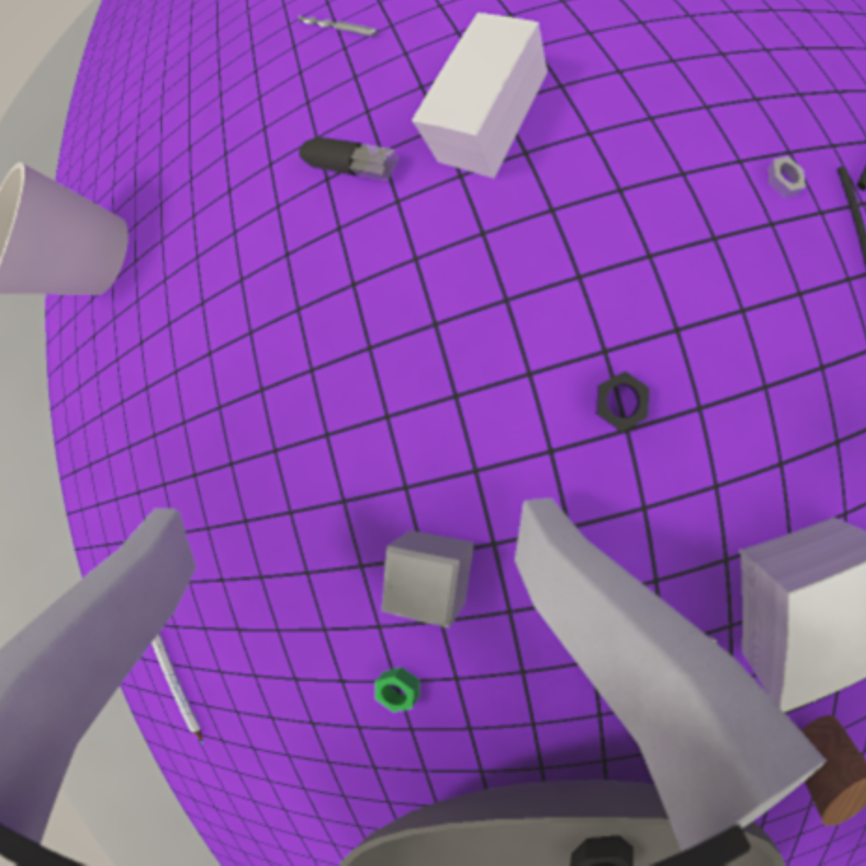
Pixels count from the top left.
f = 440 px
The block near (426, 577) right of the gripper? Yes
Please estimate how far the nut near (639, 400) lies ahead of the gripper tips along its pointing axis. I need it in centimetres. 1cm.
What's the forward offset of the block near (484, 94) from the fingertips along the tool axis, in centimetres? That'd be 4cm.
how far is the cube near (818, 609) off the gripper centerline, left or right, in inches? From here, 5in to the right.
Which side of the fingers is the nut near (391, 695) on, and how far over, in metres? 0.01m to the right to line up with the nut near (391, 695).
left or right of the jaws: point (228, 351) Left for point (228, 351).
